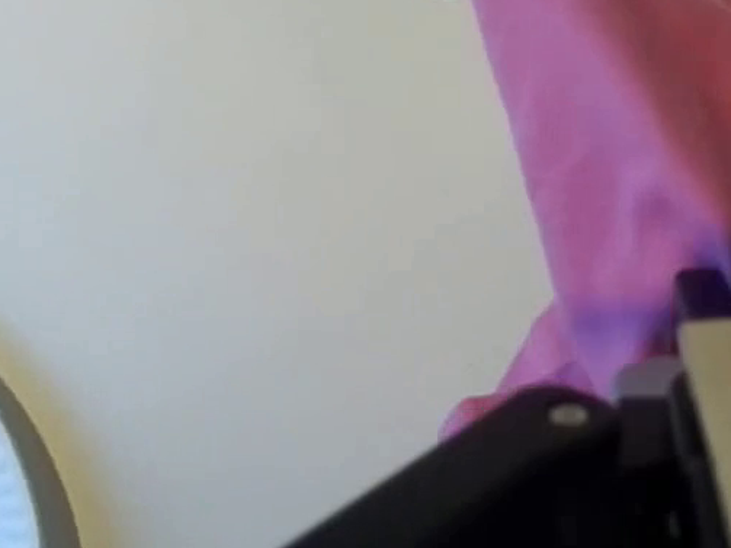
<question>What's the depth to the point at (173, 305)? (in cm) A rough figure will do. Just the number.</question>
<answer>40</answer>
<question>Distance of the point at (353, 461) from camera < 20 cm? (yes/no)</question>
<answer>No</answer>
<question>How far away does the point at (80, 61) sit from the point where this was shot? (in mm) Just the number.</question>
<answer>389</answer>
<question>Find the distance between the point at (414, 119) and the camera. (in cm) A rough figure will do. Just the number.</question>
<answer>34</answer>
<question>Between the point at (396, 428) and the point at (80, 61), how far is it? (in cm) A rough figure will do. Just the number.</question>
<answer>17</answer>
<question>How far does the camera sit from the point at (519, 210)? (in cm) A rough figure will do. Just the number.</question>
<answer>33</answer>
